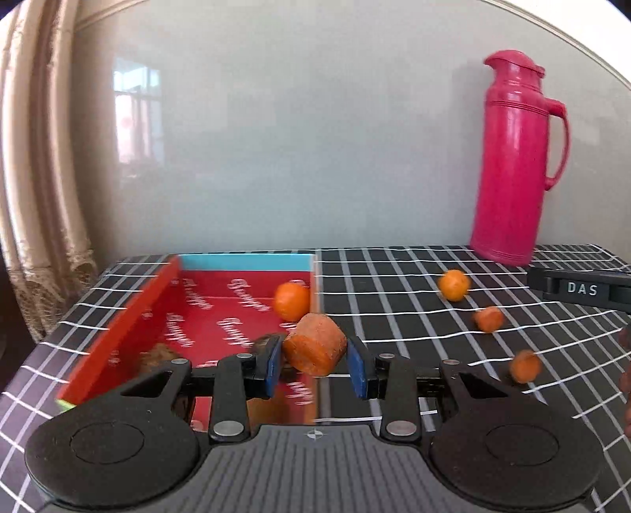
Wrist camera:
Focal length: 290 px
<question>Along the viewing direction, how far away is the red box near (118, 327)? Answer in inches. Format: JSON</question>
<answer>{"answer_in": 8.0}</answer>
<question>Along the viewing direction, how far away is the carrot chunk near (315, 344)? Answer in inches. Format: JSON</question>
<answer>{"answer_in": 5.2}</answer>
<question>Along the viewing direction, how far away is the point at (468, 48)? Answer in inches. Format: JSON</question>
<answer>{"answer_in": 14.6}</answer>
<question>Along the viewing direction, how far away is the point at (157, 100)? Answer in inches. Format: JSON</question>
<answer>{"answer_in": 15.8}</answer>
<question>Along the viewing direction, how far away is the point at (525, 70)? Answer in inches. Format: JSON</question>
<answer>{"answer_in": 11.9}</answer>
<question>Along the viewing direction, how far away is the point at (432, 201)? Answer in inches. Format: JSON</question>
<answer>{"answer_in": 19.6}</answer>
